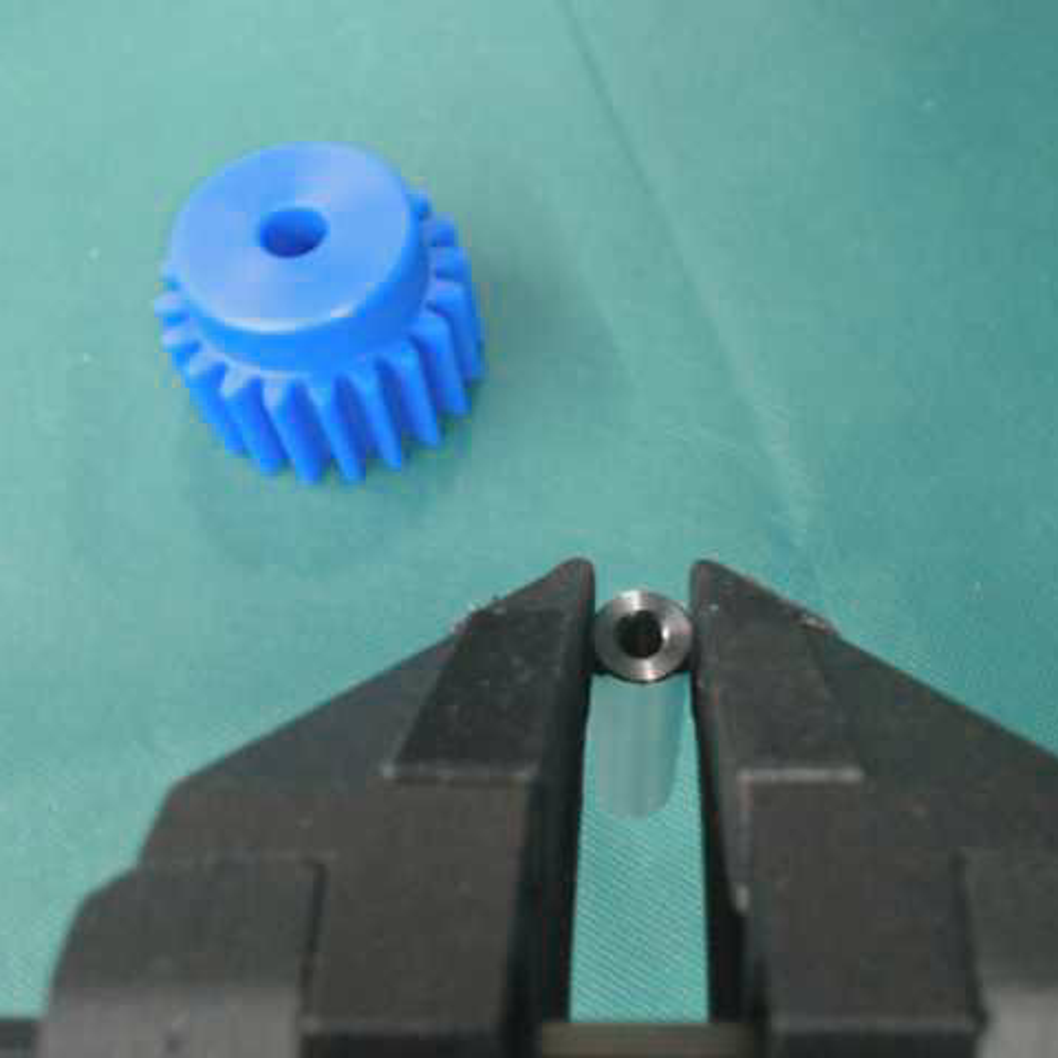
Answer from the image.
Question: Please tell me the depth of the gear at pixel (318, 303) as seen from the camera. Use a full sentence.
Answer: In camera coordinates, the gear at pixel (318, 303) has a depth of 27.6cm.

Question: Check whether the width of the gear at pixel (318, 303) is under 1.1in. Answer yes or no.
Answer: No

